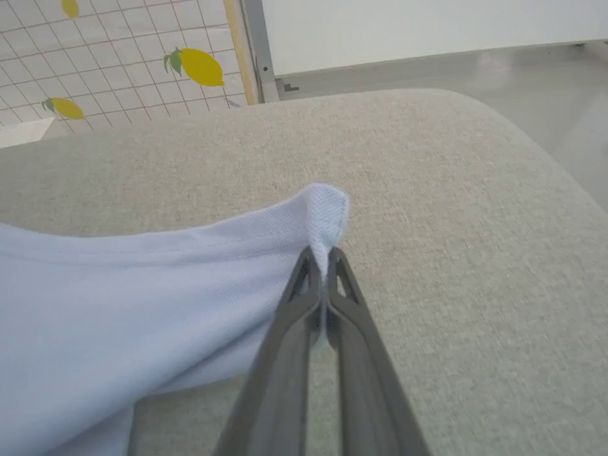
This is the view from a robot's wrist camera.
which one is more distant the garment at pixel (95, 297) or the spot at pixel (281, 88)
the spot at pixel (281, 88)
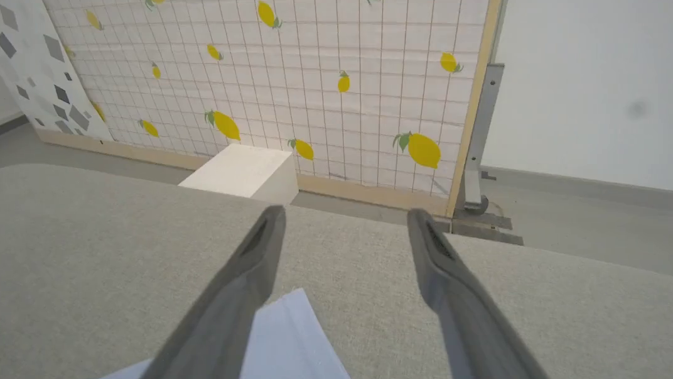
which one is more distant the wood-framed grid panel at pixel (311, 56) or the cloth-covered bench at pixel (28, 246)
the wood-framed grid panel
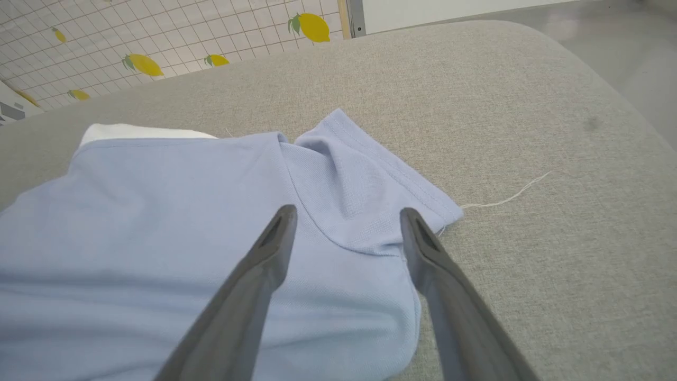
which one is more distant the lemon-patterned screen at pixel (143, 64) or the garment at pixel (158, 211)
the lemon-patterned screen
